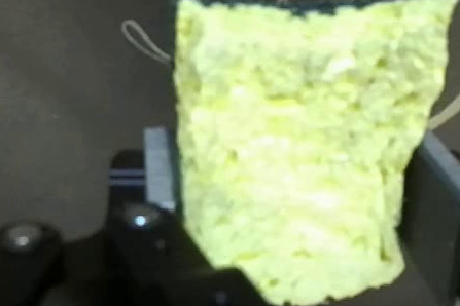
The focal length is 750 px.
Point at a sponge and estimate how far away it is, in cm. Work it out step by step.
Pixel: (309, 82)
Edge pixels: (315, 6), (317, 303)
Apparent size = √((317 − 315)² + (303 − 6)²) = 297 px
Actual size ≈ 6.2 cm
Distance = focal length × actual size ÷ apparent size = 750 × 6.2 ÷ 297 = 15.7 cm
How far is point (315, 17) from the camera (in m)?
0.146
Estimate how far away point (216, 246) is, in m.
0.154
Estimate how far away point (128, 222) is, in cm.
12.5
